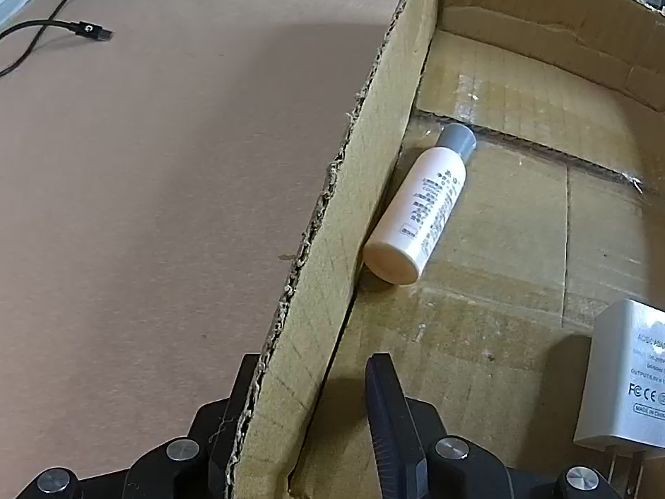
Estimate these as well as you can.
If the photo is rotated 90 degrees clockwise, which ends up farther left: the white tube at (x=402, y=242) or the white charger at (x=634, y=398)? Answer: The white charger
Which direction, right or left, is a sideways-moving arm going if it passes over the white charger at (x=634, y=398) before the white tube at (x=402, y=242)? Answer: Left
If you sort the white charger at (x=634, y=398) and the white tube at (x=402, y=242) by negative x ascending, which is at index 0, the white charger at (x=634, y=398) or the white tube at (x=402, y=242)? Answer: The white charger
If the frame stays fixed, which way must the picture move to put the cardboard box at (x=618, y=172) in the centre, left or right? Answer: Left
